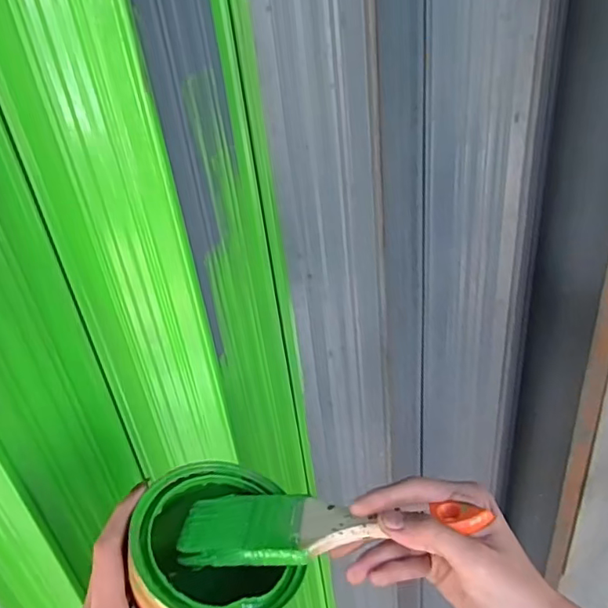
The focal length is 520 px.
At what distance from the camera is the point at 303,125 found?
0.450m

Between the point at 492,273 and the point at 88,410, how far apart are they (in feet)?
1.493

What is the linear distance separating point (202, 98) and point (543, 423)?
0.700 metres

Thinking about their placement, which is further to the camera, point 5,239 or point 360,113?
point 360,113

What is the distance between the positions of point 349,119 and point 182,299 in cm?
20.7

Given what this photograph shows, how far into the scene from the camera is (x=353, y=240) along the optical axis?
501mm

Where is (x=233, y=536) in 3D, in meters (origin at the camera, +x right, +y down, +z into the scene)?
(-0.044, 0.143, 0.322)

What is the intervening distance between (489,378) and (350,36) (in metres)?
0.465

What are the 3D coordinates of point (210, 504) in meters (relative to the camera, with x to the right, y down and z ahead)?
(-0.062, 0.132, 0.344)

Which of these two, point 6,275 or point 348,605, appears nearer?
point 6,275

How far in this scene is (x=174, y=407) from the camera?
0.507 m

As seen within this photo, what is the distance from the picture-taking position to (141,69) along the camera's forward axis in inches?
13.62

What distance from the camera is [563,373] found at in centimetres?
75.1

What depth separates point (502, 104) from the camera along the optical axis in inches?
20.30

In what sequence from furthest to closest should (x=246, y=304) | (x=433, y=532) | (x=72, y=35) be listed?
(x=246, y=304) > (x=72, y=35) > (x=433, y=532)

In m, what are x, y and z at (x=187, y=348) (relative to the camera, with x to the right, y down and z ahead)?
(-0.104, 0.039, 0.465)

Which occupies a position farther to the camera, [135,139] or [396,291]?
[396,291]

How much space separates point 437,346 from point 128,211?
0.422m

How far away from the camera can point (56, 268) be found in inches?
16.89

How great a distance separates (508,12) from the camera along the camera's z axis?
476 millimetres

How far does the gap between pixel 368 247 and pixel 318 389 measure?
186 mm

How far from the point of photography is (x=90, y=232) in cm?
41.4

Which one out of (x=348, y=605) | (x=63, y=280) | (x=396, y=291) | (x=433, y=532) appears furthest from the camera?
(x=348, y=605)
